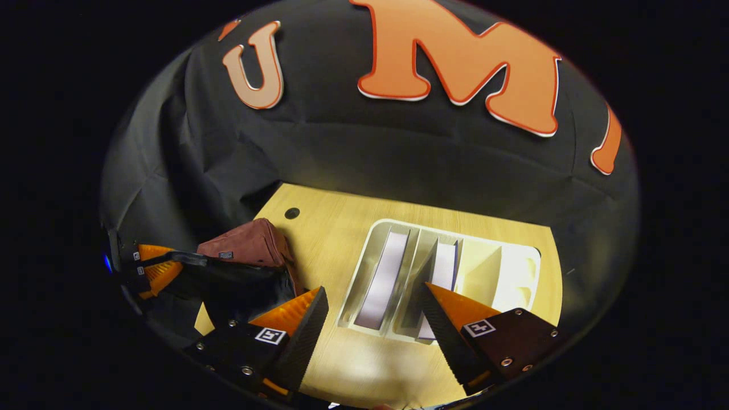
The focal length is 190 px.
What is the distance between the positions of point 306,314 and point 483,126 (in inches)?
14.80

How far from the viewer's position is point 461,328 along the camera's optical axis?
6.8cm

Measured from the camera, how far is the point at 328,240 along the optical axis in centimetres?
51.5

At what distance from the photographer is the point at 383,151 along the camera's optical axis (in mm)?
397

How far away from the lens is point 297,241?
51.2 cm

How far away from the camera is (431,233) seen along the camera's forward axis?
0.313 metres

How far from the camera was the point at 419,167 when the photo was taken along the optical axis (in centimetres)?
40.9

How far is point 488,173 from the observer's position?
342 millimetres

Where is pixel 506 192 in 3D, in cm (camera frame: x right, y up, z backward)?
(36.3, 4.9, -37.4)

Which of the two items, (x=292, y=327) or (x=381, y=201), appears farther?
(x=381, y=201)

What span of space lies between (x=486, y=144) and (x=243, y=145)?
737 mm

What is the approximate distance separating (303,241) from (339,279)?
0.566ft

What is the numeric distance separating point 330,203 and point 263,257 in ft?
1.040

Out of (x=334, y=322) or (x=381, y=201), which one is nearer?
(x=334, y=322)

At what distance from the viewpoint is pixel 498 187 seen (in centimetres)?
37.0

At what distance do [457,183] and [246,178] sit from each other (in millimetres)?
712

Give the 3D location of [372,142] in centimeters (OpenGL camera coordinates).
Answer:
(1.5, 16.7, -37.8)

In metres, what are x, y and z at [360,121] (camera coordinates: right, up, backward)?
(-0.011, 0.203, -0.333)

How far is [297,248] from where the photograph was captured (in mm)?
494

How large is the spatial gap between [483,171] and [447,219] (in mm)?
244

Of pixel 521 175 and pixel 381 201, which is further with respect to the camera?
pixel 381 201

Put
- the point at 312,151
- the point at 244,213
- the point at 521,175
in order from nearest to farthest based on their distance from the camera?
the point at 521,175
the point at 312,151
the point at 244,213

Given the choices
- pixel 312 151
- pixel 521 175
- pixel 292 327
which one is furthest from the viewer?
pixel 312 151
